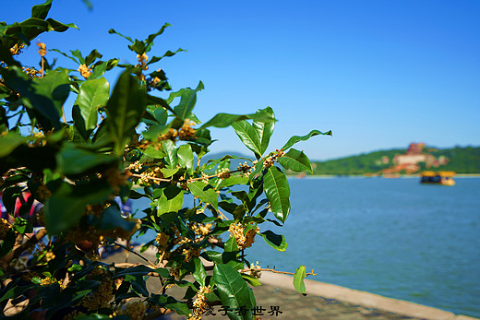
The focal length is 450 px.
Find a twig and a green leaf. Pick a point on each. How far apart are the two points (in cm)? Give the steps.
Twig: at (276, 271), depth ≈ 55.1 cm
Green leaf: at (125, 110), depth ≈ 51.1 cm
Difference across the image ≈ 26.1 cm
Depth difference = 55.1 - 51.1 = 4.0 cm
Distance = √(difference across the image² + depth difference²) = √(26.1² + 4.0²) = 26.4 cm
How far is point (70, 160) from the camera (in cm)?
50.6
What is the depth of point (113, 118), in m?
0.511
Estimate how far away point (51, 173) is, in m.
0.516
